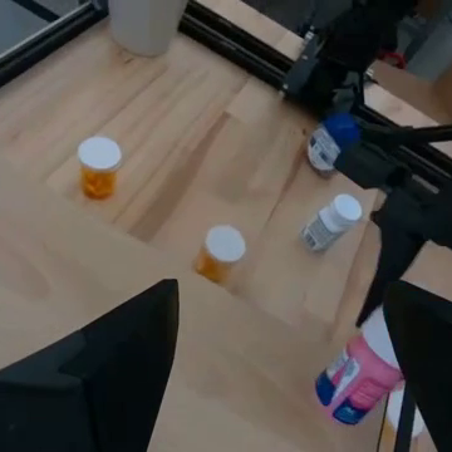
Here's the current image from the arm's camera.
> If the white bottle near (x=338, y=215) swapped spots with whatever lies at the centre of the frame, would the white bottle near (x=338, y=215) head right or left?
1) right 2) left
2
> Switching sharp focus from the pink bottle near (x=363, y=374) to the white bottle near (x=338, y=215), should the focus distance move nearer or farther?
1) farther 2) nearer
1
